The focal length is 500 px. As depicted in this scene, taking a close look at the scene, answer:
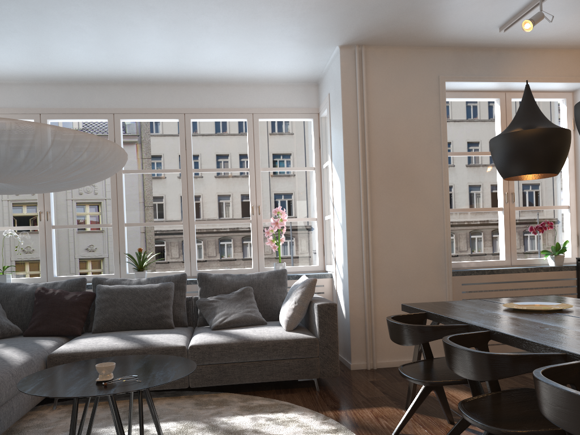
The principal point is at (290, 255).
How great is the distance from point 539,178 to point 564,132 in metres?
0.34

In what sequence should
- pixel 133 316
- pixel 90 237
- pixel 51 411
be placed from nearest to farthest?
pixel 51 411
pixel 133 316
pixel 90 237

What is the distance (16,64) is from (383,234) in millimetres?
3566

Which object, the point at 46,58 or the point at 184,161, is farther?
the point at 184,161

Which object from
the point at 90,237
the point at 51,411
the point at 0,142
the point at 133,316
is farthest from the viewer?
the point at 90,237

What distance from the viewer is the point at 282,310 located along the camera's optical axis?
13.2 ft

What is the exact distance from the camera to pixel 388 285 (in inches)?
172

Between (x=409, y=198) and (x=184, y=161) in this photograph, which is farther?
(x=184, y=161)

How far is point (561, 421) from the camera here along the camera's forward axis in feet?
4.36

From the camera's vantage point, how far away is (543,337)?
1.96 meters

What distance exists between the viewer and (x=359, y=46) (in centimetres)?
431

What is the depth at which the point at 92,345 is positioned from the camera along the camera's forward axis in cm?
359

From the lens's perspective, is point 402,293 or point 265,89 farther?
point 265,89

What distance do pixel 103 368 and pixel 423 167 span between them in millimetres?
3179

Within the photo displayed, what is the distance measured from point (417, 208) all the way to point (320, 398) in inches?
74.6

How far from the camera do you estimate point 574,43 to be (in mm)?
4445

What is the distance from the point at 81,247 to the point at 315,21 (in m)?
59.9

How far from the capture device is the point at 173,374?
7.99 feet

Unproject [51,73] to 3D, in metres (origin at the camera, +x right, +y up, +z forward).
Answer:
(-2.22, 1.70, 4.67)

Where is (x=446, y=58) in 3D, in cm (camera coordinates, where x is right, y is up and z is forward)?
(138, 174, 443)

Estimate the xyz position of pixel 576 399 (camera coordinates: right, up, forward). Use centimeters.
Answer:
(72, -36, 126)

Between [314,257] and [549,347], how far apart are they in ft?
183

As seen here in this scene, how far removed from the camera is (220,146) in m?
59.1
